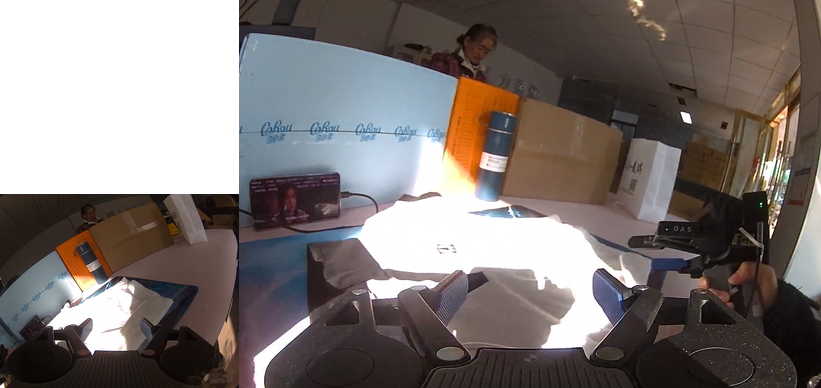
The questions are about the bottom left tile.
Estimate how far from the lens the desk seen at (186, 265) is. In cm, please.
That's 28.9 centimeters.
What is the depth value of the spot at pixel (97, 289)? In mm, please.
The depth is 498 millimeters.
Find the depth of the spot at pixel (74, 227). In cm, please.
Approximately 328.9 centimeters.
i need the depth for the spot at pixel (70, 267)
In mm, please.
The spot at pixel (70, 267) sits about 518 millimeters away.
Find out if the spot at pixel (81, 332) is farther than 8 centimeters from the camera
yes
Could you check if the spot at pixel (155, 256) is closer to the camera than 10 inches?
no
